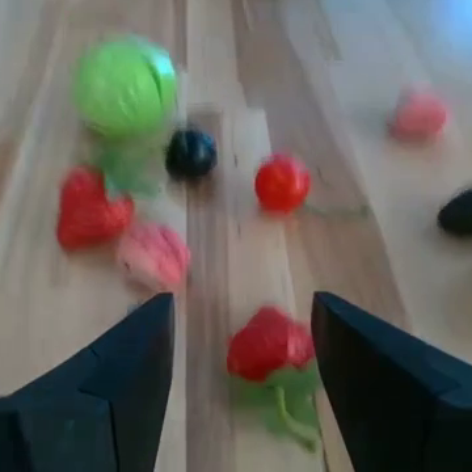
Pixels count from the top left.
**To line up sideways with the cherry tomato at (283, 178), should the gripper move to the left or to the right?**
Right

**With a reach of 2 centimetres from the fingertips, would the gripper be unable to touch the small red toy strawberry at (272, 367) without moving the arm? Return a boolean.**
True

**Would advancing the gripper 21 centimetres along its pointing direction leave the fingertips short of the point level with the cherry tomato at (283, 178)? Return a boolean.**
False

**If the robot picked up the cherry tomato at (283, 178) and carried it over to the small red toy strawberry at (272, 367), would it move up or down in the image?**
Down

